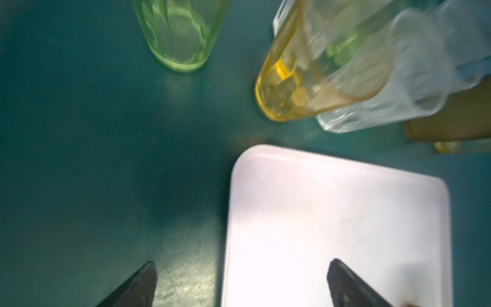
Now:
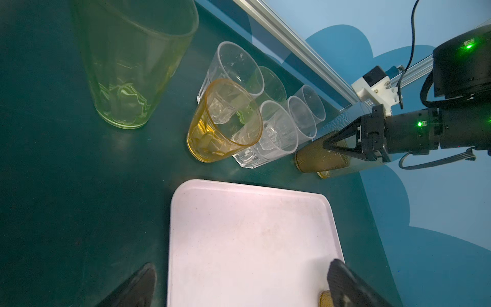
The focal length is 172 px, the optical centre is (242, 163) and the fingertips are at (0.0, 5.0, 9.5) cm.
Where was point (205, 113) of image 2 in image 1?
[293, 41]
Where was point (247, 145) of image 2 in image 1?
[362, 98]
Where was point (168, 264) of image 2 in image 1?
[226, 245]
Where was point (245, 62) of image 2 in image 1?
out of view
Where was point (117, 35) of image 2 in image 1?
out of view
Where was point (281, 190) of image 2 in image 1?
[376, 168]
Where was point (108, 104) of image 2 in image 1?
[154, 30]
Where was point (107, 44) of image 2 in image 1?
out of view
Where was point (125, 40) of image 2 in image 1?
out of view
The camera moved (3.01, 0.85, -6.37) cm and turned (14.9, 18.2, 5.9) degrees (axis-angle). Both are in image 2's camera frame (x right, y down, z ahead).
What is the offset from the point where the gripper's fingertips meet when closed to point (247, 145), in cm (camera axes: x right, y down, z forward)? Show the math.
In image 1: (362, 98)
Lens distortion: small
With the camera's turn undone = (362, 98) rotated by (-14.9, -18.2, -5.9) degrees = (285, 144)
Disparity in x = 285 - 247 = 38 px
Pixels from centre = 285 - 242 = 43 px
Depth = (focal length * move right - pixels from centre * move ahead) / disparity = (172 * 3.01 - 43 * (-6.37)) / 38 = (517.72 - (-273.91)) / 38 = 791.63 / 38 = 20.8 cm
Right of the camera ≈ 0.6 cm
Down from the camera ≈ -2.0 cm
From the fingertips = (right, down, depth) - fingertips = (0.6, -2.0, 20.8) - (0.0, 5.0, 9.5) = (0.6, -7.0, 11.3) cm
Between the fingers? no
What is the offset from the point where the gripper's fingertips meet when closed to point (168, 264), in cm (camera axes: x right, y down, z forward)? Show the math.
In image 1: (226, 245)
Lens distortion: small
With the camera's turn undone = (226, 245) rotated by (-14.9, -18.2, -5.9) degrees = (172, 326)
Disparity in y = 326 - 264 = 62 px
Pixels from centre = 326 - 163 = 163 px
Depth = (focal length * move down - pixels from centre * move ahead) / disparity = (172 * 0.85 - 163 * (-6.37)) / 62 = (146.2 - (-1038.31)) / 62 = 1184.51 / 62 = 19.1 cm
Right of the camera ≈ -8.3 cm
Down from the camera ≈ 10.5 cm
From the fingertips = (right, down, depth) - fingertips = (-8.3, 10.5, 19.1) - (0.0, 5.0, 9.5) = (-8.3, 5.5, 9.6) cm
Between the fingers? no
